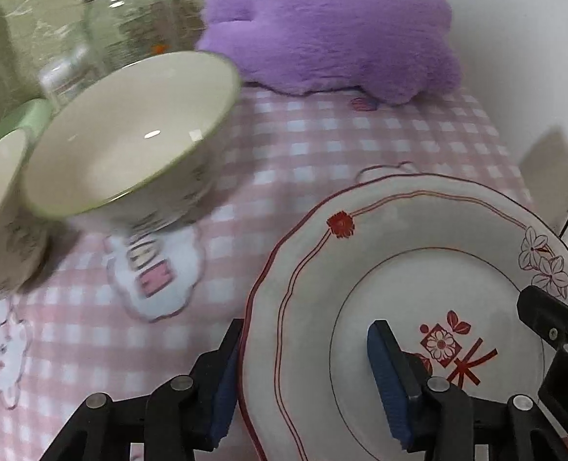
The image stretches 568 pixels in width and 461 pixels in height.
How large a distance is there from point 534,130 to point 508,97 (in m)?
0.096

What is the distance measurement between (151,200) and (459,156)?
0.201 m

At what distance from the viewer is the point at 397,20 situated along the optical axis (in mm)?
171

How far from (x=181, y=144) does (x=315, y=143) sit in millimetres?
88

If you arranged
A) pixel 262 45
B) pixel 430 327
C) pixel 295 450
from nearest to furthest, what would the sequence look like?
pixel 295 450 → pixel 430 327 → pixel 262 45

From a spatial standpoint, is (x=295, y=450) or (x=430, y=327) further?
(x=430, y=327)

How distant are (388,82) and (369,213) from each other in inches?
5.46

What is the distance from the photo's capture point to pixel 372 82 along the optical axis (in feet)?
0.678

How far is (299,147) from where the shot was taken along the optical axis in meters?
0.197

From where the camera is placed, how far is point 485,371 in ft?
0.346

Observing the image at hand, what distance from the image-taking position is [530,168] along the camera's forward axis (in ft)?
1.307

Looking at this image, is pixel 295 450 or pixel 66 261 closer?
pixel 295 450

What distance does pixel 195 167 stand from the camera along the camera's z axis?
11.6 centimetres

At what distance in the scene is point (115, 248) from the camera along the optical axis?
0.166 meters

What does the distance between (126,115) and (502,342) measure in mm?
249

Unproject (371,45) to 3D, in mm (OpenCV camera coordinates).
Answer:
(61, -138, 184)

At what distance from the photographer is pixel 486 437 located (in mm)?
54

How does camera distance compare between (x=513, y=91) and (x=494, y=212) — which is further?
(x=513, y=91)

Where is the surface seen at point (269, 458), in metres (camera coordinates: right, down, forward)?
(-0.006, 0.071, 0.074)

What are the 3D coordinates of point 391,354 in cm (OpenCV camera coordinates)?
(3.6, 4.1, 8.9)

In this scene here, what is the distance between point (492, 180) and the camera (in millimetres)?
176

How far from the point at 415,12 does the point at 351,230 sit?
0.190 meters

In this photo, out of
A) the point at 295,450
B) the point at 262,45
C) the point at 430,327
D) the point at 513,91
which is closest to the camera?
the point at 295,450
